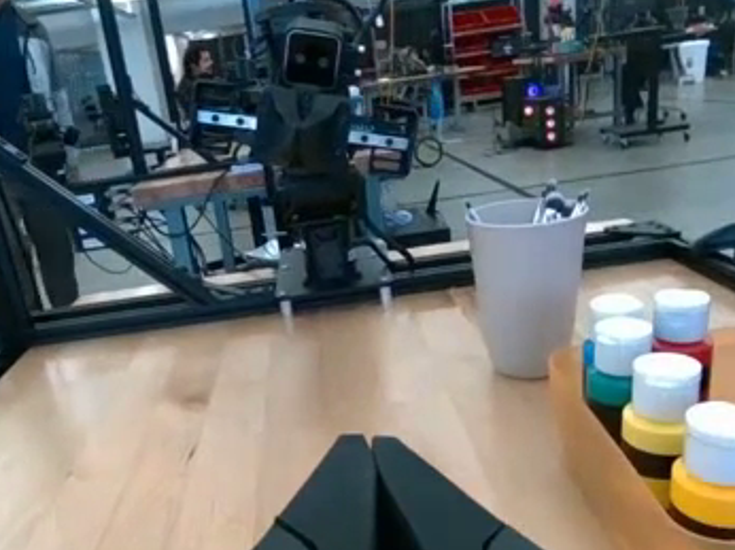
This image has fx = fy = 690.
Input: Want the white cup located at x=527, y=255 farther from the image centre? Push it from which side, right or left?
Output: Left.
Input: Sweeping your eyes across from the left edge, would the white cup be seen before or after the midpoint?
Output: After.
